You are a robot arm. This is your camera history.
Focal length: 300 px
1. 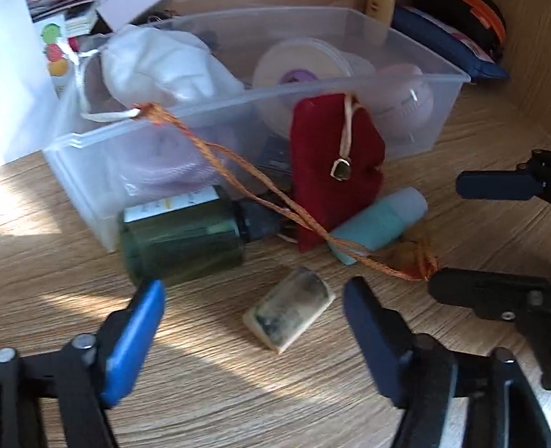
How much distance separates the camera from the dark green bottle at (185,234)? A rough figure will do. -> 5 in
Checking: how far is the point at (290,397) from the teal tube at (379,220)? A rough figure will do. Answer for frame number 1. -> 4 in
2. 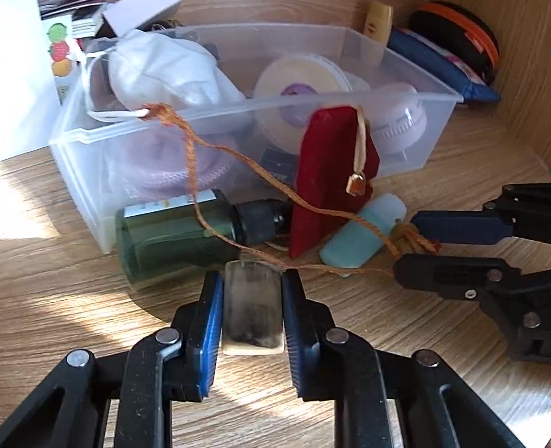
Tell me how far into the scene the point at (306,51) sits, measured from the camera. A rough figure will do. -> 11 in
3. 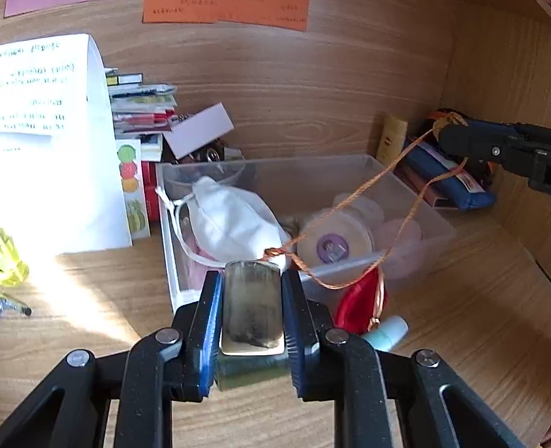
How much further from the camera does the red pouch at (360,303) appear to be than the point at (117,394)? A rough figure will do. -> 5 in
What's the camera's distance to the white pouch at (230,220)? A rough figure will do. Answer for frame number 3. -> 8 in
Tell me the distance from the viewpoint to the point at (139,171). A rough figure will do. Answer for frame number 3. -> 10 in
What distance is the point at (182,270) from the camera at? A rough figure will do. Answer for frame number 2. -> 5 in
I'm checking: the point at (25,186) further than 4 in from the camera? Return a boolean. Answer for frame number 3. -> True
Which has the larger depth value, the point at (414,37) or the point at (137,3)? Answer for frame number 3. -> The point at (414,37)
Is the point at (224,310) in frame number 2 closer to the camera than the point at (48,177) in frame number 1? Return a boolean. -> True
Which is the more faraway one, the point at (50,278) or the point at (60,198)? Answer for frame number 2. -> The point at (60,198)
